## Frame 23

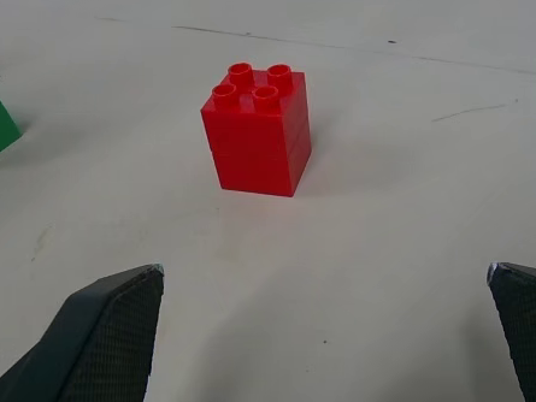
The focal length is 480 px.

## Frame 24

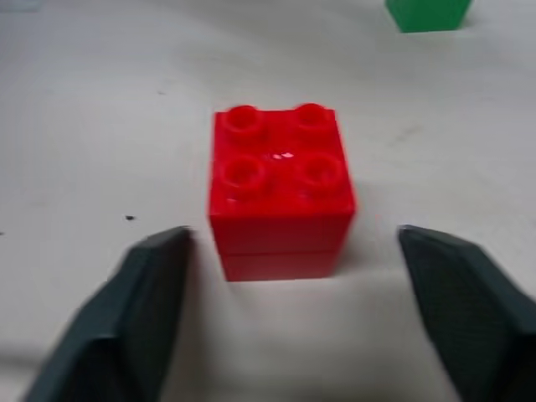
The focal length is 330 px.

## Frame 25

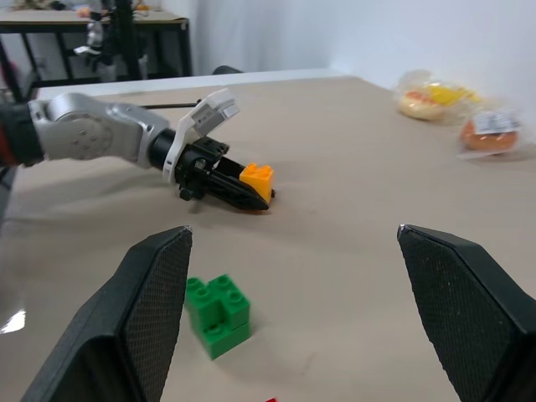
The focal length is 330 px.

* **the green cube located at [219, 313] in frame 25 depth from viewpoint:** 212 mm
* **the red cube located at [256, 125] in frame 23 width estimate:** 39 mm
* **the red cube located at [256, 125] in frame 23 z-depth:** 159 mm
